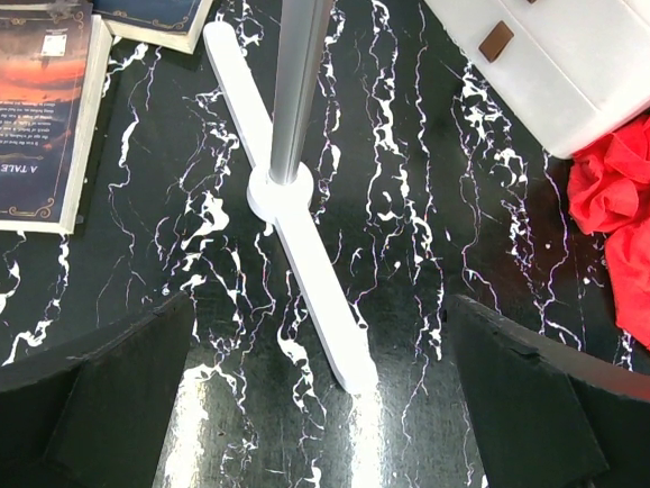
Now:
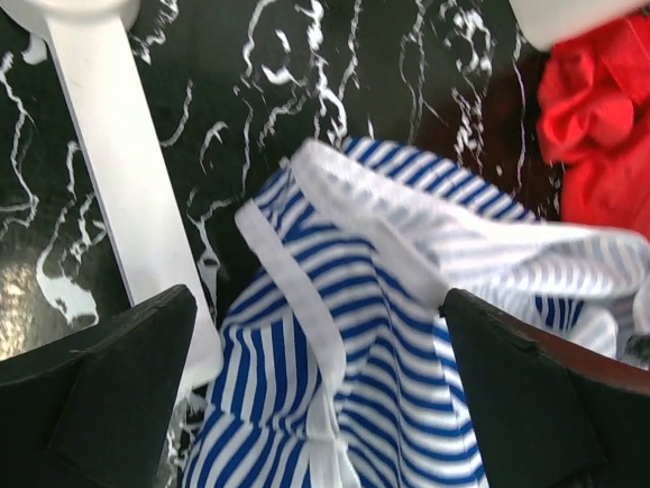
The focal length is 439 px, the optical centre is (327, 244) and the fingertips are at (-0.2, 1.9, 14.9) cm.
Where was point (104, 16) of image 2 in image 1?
[301, 208]
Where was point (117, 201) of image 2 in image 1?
[314, 295]
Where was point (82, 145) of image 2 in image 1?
[294, 270]
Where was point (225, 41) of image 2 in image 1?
[355, 204]
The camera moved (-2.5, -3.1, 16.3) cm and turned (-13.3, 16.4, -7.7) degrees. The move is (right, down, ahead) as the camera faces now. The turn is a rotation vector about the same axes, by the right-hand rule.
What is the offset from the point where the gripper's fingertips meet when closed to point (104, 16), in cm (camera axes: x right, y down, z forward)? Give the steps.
Same point in image 1: (301, 208)
Lens distortion: small
Without the rotation = (301, 208) rotated by (13.3, -16.4, 7.7) degrees = (177, 83)
Disparity in x = 177 - 104 = 73 px
Pixels from centre = 177 - 327 = -150 px
Depth = (focal length * move right - pixels from centre * move ahead) / disparity = (439 * (-2.5) - (-150) * 16.3) / 73 = (-1097.5 - (-2445)) / 73 = 1347.5 / 73 = 18.5 cm
Right of the camera: about -9.5 cm
Down from the camera: about -9.8 cm
From the fingertips = (right, down, depth) - fingertips = (-9.5, -9.8, 18.5) - (-0.2, 1.9, 14.9) = (-9.3, -11.7, 3.6) cm
Is that point where the fingertips would close? no
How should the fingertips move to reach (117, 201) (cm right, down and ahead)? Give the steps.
Same point in image 1: (314, 295)
Lens distortion: small
Without the rotation = (314, 295) rotated by (13.3, -16.4, 7.7) degrees = (183, 181)
Disparity in x = 183 - 117 = 66 px
Pixels from centre = 183 - 327 = -144 px
Depth = (focal length * move right - pixels from centre * move ahead) / disparity = (439 * (-2.5) - (-144) * 16.3) / 66 = (-1097.5 - (-2347.2)) / 66 = 1249.7 / 66 = 18.9 cm
Right of the camera = (x - centre x) * depth / focal length = (117 - 327) * 18.9 / 439 = -9.0 cm
Down from the camera = (y - centre y) * depth / focal length = (201 - 244) * 18.9 / 439 = -1.9 cm
From the fingertips = (right, down, depth) - fingertips = (-9.0, -1.9, 18.9) - (-0.2, 1.9, 14.9) = (-8.8, -3.8, 4.0) cm
Is that point where the fingertips would close? no
